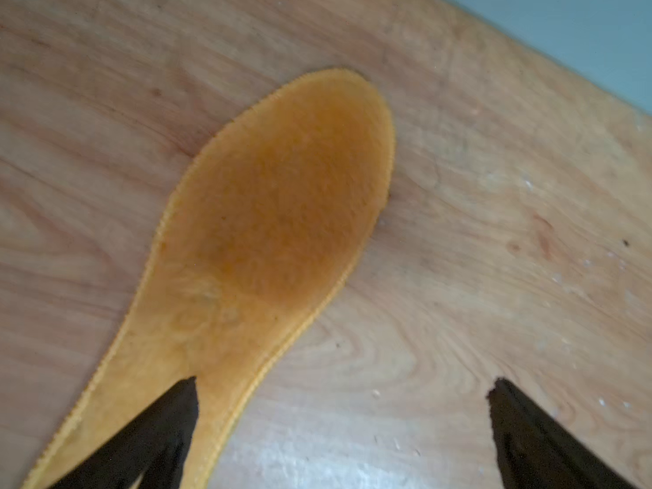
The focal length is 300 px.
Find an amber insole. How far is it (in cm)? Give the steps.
Location: (278, 201)
Endpoints: (148, 262), (289, 345)
Size in pixels = √((289 − 148)² + (345 − 262)²) = 164 px
True size ≈ 6.9 cm
Depth = focal length × true size ÷ size in pixels = 300 × 6.9 ÷ 164 = 12.6 cm
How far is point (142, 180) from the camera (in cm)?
12.6
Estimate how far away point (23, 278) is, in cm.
11.7
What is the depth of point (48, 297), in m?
0.119
